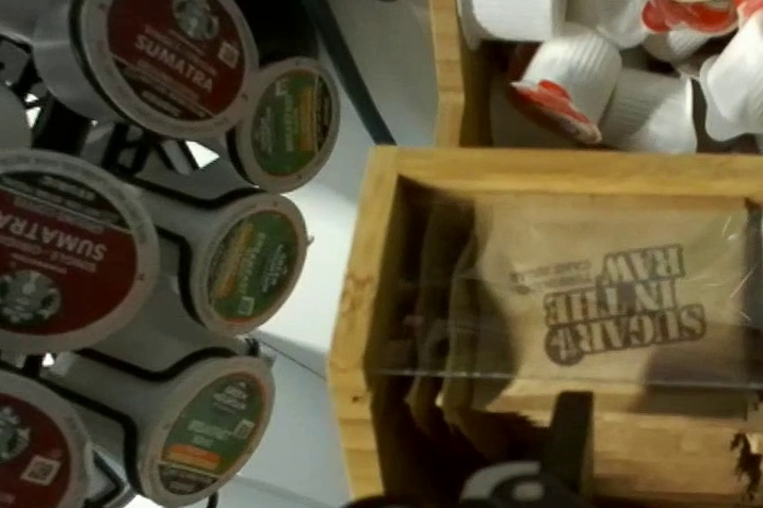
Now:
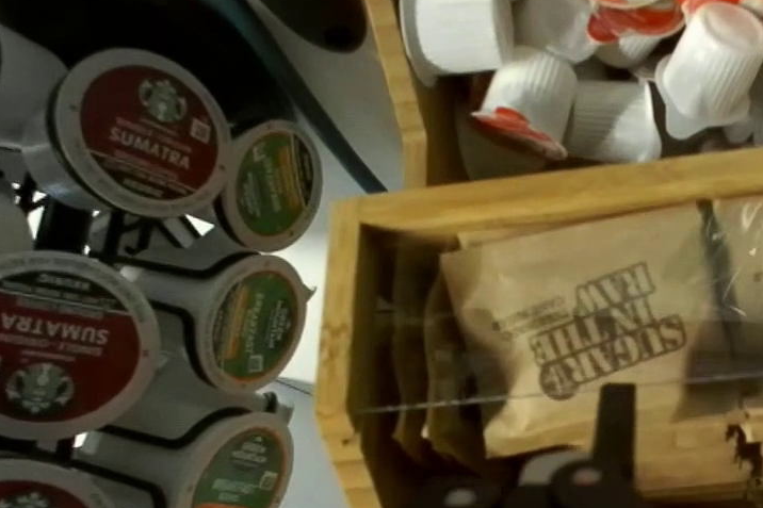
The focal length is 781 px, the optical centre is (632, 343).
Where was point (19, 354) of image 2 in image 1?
[8, 257]
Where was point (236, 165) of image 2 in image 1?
[257, 97]
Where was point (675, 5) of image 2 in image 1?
[731, 6]
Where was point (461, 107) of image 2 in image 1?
[499, 75]
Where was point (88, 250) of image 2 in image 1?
[92, 160]
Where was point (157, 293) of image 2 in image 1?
[157, 216]
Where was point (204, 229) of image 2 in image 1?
[205, 159]
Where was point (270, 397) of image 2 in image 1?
[251, 344]
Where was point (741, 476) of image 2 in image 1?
[737, 489]
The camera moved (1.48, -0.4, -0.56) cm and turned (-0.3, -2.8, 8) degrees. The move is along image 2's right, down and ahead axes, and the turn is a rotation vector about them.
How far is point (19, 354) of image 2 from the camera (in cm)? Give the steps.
Match in image 1: (8, 257)
Lens distortion: small
Without the rotation = (8, 257) rotated by (0.3, 2.8, -8) degrees = (62, 338)
Disparity in x = 62 - 19 = 43 px
Pixels from centre = 62 - 632 = -570 px
Depth = (focal length × move right - pixels from centre × move ahead) / disparity = (781 × 1.48 - (-570) × (-0.56)) / 43 = (1155.88 - 319.2) / 43 = 836.68 / 43 = 19.5 cm
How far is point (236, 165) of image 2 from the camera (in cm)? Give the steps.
Match in image 1: (257, 97)
Lens distortion: small
Without the rotation = (257, 97) rotated by (0.3, 2.8, -8) degrees = (272, 149)
Disparity in x = 272 - 236 = 36 px
Pixels from centre = 272 - 632 = -360 px
Depth = (focal length × move right - pixels from centre × move ahead) / disparity = (781 × 1.48 - (-360) × (-0.56)) / 36 = (1155.88 - 201.6) / 36 = 954.28 / 36 = 26.5 cm
